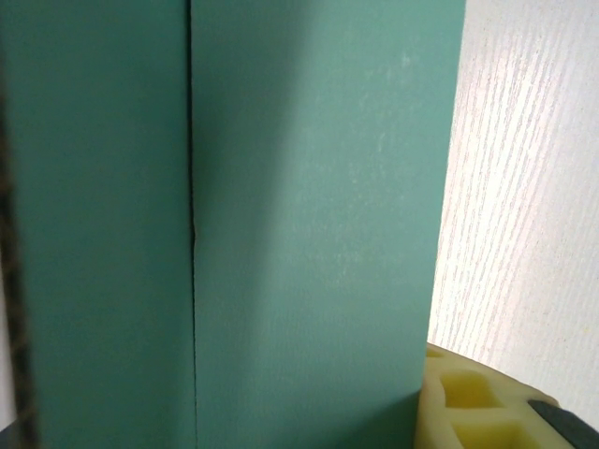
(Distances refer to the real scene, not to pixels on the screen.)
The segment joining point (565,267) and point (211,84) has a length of 17.7 cm.
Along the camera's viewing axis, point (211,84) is 5.5 cm out.
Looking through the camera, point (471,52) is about 15.3 cm away.
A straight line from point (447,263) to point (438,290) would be 1.3 cm long.
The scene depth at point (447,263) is 16.5 cm.
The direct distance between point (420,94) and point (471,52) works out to 12.2 cm.
